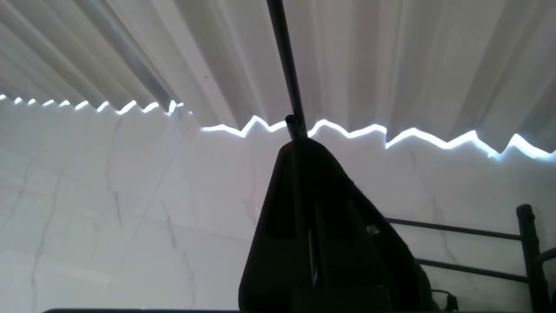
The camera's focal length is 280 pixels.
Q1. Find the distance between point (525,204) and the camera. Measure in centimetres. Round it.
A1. It's about 104 centimetres away.

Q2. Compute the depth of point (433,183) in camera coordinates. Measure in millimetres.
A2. It's about 1174 millimetres away.

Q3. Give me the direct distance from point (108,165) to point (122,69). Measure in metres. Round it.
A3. Looks like 0.55 metres.

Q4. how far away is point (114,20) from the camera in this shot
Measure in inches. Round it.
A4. Maybe 49 inches.

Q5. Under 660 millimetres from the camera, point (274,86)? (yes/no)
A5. No

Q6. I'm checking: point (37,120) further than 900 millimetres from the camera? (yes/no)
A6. Yes

